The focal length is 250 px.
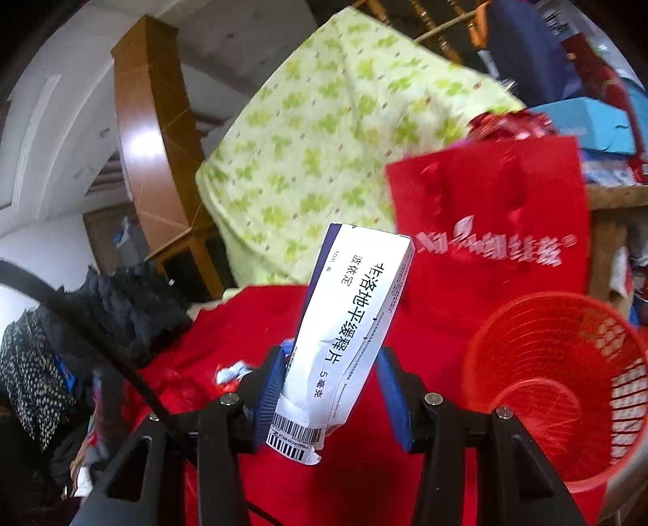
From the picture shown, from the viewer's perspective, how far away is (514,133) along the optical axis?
283 millimetres

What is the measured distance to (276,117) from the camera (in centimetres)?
102.4

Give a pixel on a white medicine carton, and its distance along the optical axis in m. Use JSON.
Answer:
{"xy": [348, 336], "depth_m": 0.104}

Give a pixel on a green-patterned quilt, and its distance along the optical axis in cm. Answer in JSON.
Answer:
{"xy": [324, 134], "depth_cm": 100.7}

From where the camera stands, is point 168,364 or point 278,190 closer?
point 168,364

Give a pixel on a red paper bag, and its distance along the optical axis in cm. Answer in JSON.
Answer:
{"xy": [494, 227], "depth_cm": 30.0}

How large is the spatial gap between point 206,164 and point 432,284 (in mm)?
1347

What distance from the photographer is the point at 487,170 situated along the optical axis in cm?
26.7

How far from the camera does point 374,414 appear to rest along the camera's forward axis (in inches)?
13.42

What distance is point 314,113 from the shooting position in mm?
980

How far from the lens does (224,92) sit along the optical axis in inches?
96.06

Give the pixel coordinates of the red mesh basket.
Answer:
(563,389)

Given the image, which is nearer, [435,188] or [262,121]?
[435,188]

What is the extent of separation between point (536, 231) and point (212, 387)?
742 mm

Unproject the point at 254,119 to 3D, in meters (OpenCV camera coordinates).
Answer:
(-0.386, -0.868, 1.052)

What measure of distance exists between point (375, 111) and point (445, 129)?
12.10 inches

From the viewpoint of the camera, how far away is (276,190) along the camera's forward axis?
113.1cm

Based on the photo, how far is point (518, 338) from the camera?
0.24 metres

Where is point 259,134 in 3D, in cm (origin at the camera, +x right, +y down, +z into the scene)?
(-34.7, -76.8, 107.1)

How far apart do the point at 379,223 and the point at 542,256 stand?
0.83m
